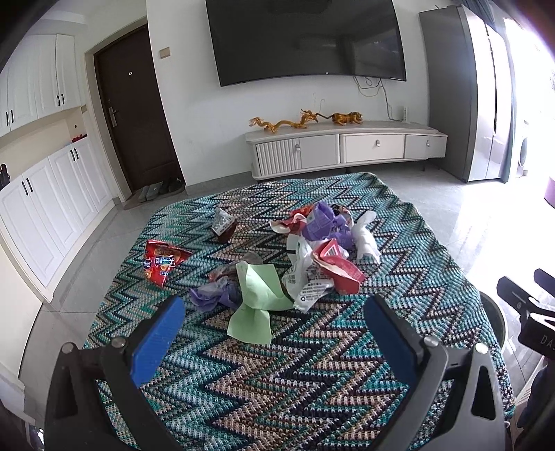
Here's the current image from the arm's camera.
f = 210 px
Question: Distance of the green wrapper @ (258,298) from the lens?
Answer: About 0.209 m.

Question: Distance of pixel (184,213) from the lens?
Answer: About 0.464 m.

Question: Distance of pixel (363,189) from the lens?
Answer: About 0.430 m.

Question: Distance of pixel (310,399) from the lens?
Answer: About 0.151 m.

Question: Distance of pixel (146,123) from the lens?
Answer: About 1.751 m.

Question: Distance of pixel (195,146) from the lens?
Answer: About 1.505 m.

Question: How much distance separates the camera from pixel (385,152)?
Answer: About 1.432 m.

